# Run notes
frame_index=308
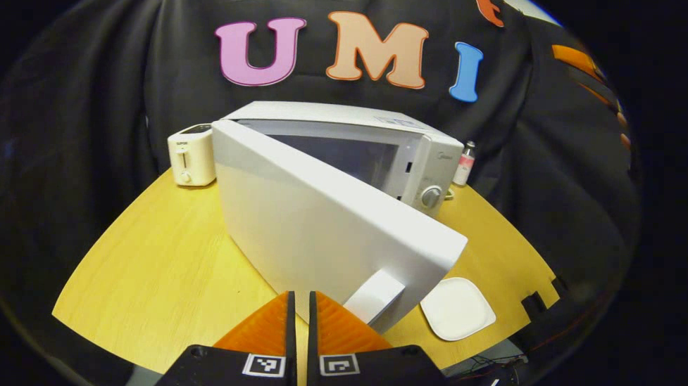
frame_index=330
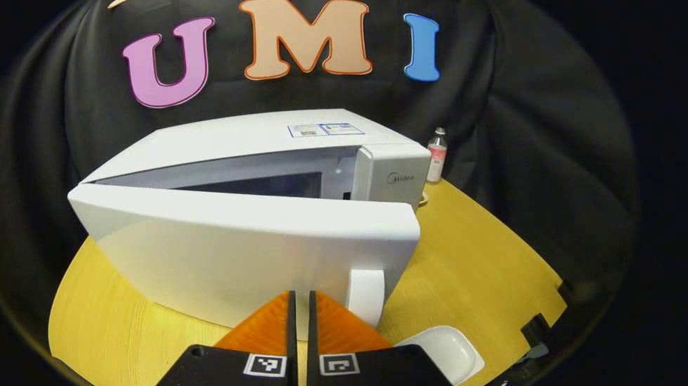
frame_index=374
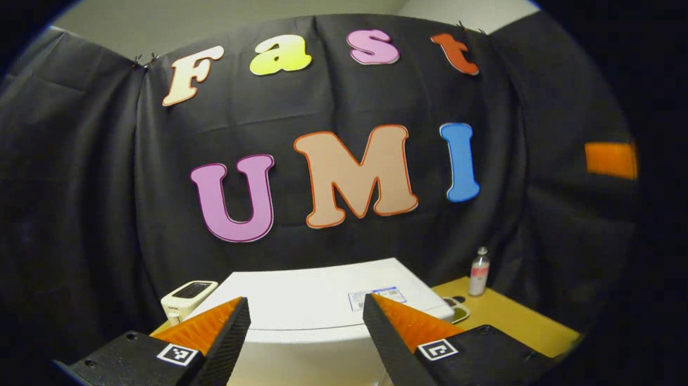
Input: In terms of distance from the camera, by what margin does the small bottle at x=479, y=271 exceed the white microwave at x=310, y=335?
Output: 343 mm
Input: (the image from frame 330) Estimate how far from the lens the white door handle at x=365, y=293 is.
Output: 129 mm
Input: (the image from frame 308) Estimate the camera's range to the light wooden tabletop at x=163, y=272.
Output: 270 mm
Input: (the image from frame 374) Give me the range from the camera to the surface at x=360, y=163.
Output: 638 mm
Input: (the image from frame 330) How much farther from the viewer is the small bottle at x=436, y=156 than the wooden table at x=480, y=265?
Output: 236 mm
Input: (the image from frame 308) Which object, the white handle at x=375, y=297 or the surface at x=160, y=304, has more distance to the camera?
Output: the surface at x=160, y=304
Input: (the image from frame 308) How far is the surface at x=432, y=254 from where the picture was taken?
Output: 110 mm
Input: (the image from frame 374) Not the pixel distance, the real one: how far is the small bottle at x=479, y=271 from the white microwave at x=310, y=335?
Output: 577 mm
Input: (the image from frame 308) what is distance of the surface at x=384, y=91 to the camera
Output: 676 mm
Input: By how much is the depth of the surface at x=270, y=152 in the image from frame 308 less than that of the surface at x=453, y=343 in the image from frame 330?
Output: 37 mm
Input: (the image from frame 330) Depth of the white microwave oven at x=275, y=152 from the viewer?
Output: 198 mm
